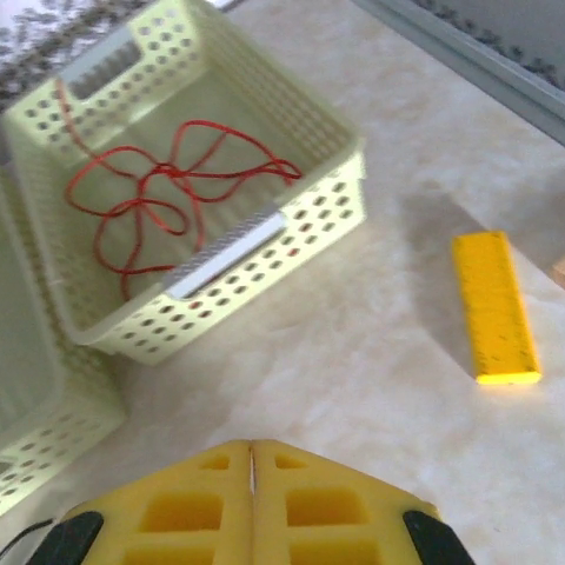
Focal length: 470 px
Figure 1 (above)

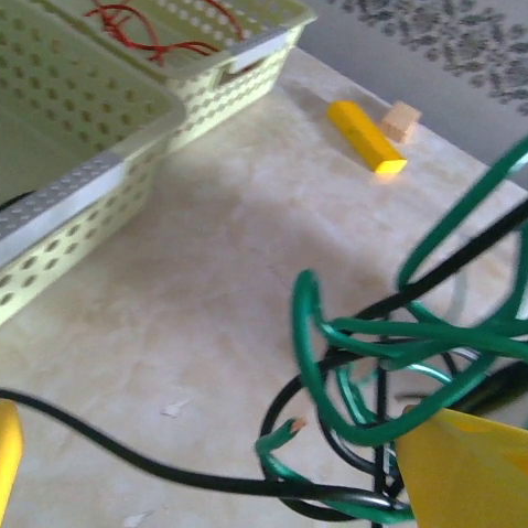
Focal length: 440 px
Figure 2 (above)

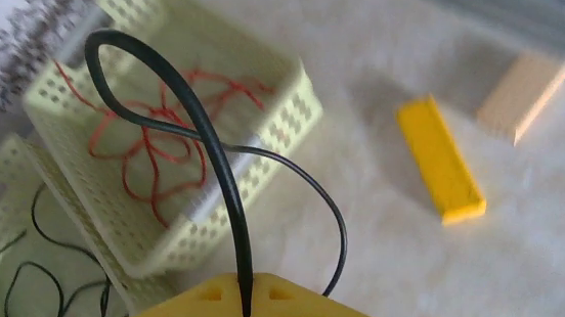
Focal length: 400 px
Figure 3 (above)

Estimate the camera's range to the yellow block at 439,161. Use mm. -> 288 mm
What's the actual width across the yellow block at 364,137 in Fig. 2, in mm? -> 34 mm
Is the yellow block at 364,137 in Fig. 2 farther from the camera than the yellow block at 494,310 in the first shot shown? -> Yes
